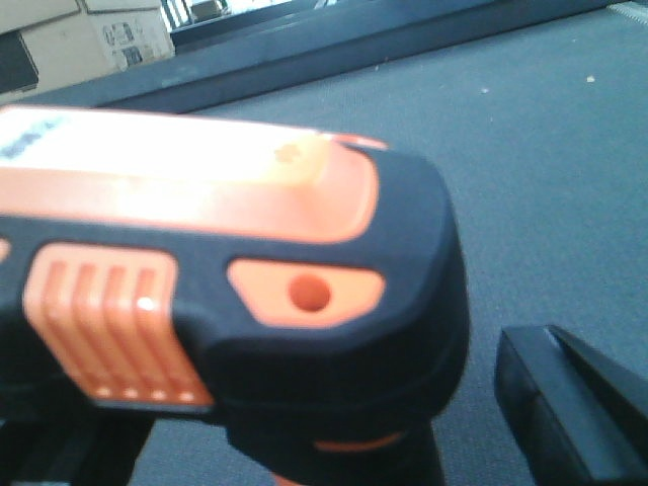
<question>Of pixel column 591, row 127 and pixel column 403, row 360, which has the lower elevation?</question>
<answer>pixel column 591, row 127</answer>
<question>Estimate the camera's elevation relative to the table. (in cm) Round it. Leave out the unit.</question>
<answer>20</answer>
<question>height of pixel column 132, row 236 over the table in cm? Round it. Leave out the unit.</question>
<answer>17</answer>
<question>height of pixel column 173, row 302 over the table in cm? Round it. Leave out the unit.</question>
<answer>16</answer>
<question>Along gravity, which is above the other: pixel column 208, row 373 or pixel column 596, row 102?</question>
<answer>pixel column 208, row 373</answer>
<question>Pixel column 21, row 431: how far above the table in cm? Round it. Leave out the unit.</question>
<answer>14</answer>
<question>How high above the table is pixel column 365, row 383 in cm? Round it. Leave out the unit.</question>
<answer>15</answer>
